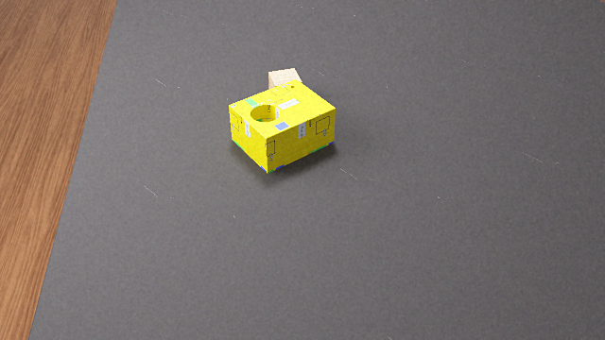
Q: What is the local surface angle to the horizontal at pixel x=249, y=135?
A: About 90 deg.
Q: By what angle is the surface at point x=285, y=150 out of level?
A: About 90 deg.
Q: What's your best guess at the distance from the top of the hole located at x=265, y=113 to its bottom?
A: About 1.9 cm.
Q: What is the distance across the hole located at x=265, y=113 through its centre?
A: About 3.5 cm.
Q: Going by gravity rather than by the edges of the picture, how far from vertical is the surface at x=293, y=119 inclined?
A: About 89 deg.
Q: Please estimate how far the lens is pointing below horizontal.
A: About 41 deg.
